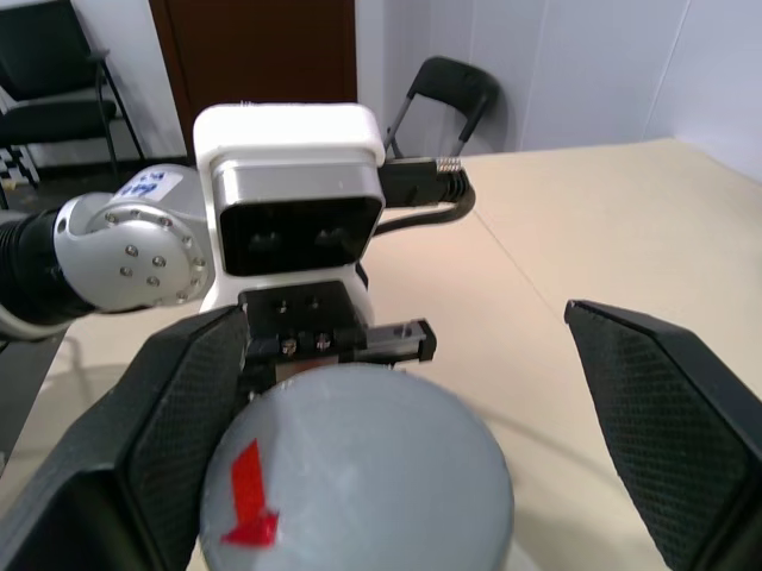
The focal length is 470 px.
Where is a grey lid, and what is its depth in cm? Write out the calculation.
Position in the image: (385, 475)
Opposite edges: (208, 468), (506, 468)
Apparent size = 506 - 208 = 298 px
Real size ≈ 4.8 cm
Distance = focal length * real size / apparent size = 470 * 4.8 / 298 = 7.6 cm
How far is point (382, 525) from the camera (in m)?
0.07
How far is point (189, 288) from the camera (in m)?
0.23
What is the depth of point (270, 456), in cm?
7.3
